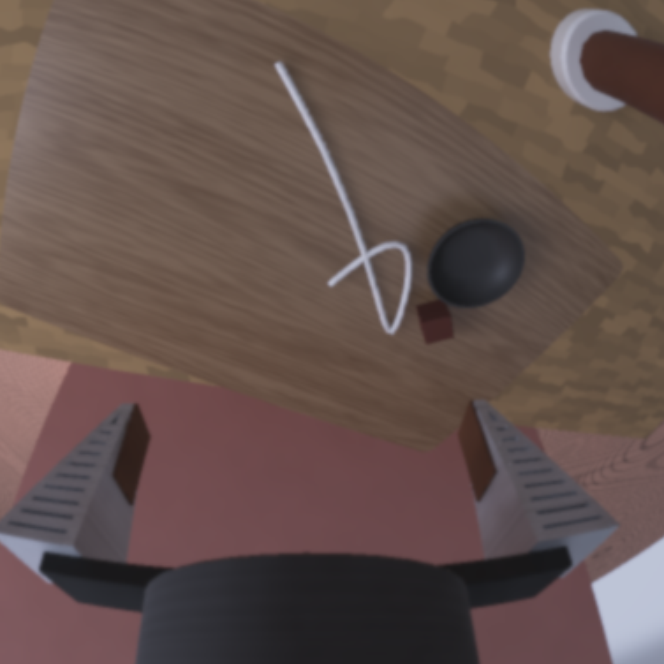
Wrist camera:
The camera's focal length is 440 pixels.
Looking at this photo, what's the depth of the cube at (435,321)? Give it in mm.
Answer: 420 millimetres
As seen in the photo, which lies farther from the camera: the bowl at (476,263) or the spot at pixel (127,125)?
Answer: The bowl at (476,263)
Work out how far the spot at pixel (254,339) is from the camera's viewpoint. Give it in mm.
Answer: 459 millimetres
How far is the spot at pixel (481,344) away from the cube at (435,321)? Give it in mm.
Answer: 99 millimetres
